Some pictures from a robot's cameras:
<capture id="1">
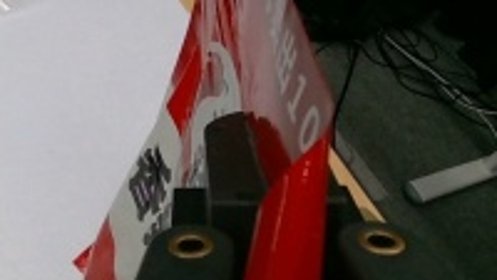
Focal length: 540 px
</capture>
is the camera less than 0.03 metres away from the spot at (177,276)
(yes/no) no
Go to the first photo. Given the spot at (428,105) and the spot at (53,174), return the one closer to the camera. the spot at (53,174)
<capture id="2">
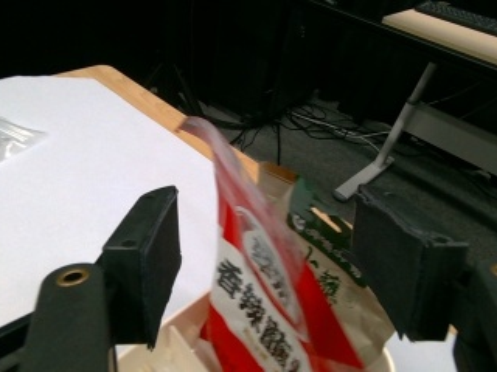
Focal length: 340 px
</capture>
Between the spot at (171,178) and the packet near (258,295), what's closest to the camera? the packet near (258,295)
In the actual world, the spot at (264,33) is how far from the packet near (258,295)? ~1.49 metres
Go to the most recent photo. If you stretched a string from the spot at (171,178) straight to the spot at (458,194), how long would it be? ~1.75 metres
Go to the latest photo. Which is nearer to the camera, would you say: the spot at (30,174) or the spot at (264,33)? the spot at (30,174)
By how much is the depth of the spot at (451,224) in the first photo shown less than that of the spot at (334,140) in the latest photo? 0.35 metres
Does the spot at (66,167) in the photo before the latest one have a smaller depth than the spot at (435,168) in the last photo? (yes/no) yes
